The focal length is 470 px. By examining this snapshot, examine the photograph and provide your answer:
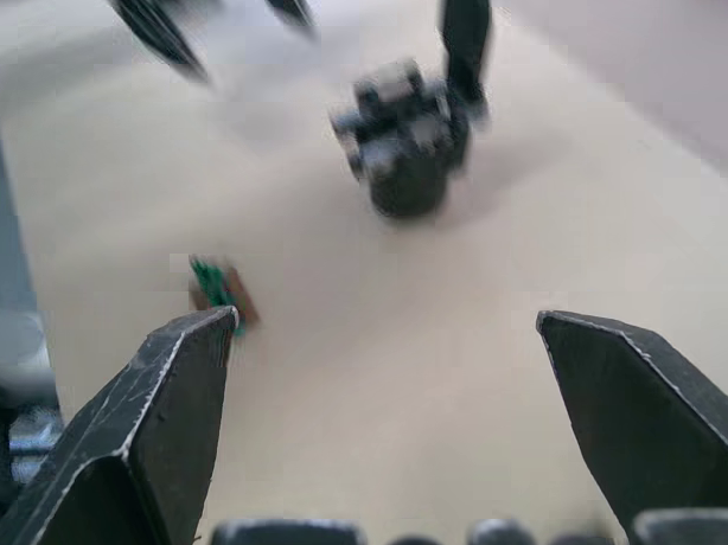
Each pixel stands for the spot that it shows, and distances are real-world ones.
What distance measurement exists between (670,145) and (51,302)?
376 millimetres

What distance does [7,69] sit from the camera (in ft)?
1.220

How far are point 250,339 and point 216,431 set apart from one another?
15.0cm

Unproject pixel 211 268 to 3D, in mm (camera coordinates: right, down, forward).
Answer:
(-80, -2, 243)

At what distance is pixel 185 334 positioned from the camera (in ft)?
0.247

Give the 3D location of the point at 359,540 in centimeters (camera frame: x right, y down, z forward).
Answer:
(0.0, 3.0, 5.2)

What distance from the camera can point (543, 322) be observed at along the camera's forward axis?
0.100 meters

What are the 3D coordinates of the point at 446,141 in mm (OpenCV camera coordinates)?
(40, -65, 229)

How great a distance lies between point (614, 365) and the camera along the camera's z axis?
0.251 ft

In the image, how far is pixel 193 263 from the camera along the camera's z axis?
0.244m

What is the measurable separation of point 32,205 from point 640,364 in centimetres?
34.6

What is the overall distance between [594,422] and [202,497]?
6.9 centimetres

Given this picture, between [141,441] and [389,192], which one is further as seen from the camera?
[389,192]

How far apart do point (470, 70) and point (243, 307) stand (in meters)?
0.162

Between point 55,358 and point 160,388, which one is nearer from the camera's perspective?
point 160,388

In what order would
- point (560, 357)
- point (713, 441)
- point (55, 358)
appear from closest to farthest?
point (713, 441) < point (560, 357) < point (55, 358)

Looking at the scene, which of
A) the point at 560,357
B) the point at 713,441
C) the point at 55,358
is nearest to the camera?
the point at 713,441

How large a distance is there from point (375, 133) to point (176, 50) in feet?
0.412

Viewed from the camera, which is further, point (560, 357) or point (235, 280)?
point (235, 280)

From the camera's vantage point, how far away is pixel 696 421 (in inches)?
2.39

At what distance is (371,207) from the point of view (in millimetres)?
275

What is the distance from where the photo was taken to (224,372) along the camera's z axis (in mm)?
94

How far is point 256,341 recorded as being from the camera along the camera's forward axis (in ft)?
0.766
